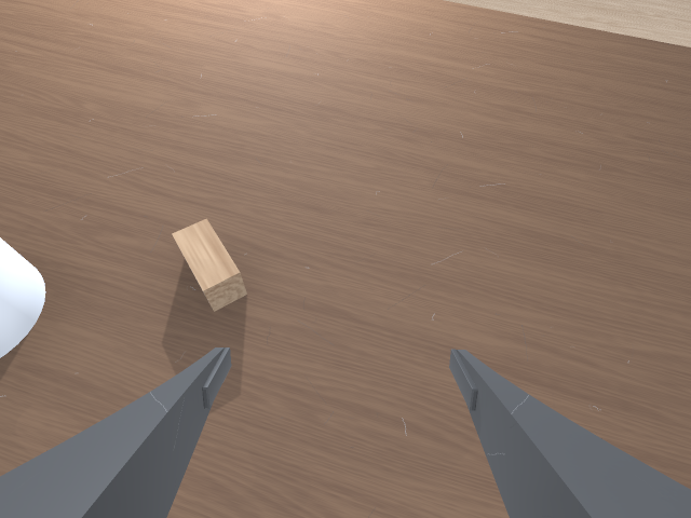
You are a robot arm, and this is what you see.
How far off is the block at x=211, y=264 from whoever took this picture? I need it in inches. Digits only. 9.5
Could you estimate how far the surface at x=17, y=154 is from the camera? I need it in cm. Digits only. 32.2
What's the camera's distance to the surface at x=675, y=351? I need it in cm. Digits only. 25.7
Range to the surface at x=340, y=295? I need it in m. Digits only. 0.267
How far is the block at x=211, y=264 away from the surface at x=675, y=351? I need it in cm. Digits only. 30.4
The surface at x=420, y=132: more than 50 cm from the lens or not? No.
